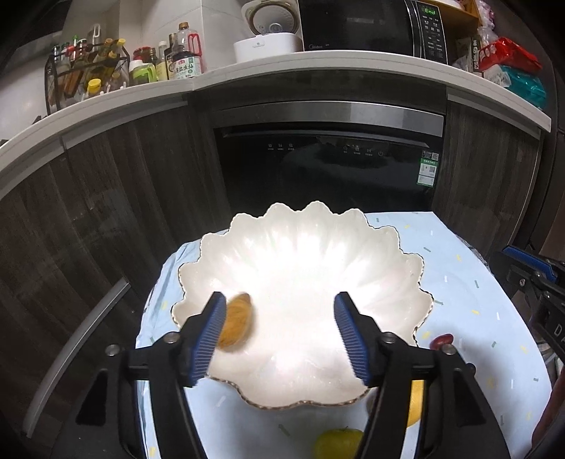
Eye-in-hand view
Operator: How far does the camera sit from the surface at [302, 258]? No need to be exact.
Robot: 0.32 m.
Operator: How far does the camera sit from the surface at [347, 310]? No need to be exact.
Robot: 0.10 m.
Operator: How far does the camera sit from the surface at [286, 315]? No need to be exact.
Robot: 0.25 m.
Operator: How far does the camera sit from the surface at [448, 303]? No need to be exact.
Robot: 0.22 m.
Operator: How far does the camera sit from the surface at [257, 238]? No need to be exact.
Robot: 0.31 m.
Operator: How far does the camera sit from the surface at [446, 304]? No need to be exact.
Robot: 0.22 m.
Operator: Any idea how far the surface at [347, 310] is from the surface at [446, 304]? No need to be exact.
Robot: 0.24 m.
